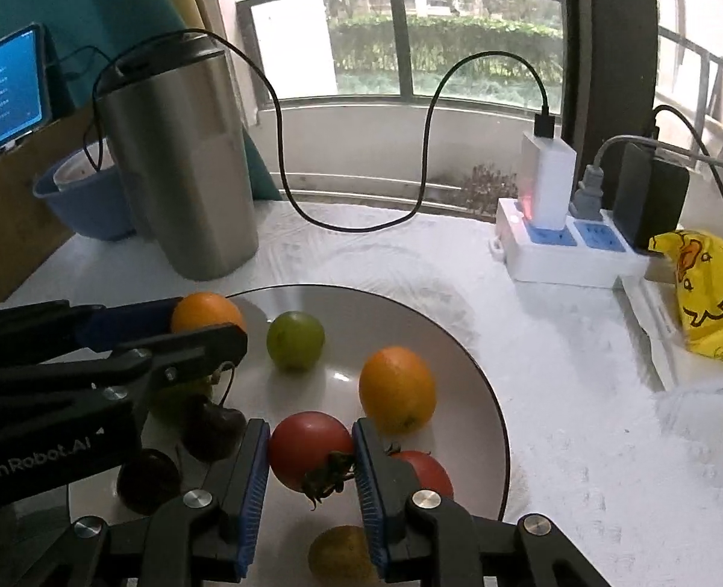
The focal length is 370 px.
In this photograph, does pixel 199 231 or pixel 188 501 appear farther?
pixel 199 231

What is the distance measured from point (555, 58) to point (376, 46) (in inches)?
33.28

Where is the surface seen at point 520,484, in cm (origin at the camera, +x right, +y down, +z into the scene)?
(7.0, 7.7, 13.1)

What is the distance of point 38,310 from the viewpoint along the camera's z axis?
11.5 cm

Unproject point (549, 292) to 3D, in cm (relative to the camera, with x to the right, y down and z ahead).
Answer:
(12.2, -0.3, 22.0)

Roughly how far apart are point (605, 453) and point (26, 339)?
0.851 feet

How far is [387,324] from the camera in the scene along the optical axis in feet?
0.576

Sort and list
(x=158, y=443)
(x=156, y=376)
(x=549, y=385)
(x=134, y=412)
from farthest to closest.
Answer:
1. (x=549, y=385)
2. (x=158, y=443)
3. (x=156, y=376)
4. (x=134, y=412)

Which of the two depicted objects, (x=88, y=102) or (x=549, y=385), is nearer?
(x=549, y=385)

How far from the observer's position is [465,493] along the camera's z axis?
11.4cm

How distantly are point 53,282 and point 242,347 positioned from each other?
0.917ft

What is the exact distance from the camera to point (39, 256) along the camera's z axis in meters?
0.290

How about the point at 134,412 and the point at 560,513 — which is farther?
the point at 560,513

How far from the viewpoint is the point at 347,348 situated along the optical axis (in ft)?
0.589

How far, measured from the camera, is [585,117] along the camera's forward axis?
25.2 centimetres

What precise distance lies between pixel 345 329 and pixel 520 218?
5.92 inches

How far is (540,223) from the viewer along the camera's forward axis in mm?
227

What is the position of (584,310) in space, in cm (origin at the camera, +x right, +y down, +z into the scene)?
(14.2, 0.7, 20.5)

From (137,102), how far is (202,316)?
0.132m

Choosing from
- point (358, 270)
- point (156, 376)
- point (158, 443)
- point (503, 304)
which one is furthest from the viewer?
point (358, 270)

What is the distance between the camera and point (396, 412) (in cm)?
13.4

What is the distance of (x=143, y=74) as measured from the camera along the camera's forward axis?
0.152 m

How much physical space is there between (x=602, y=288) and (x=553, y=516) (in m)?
0.163
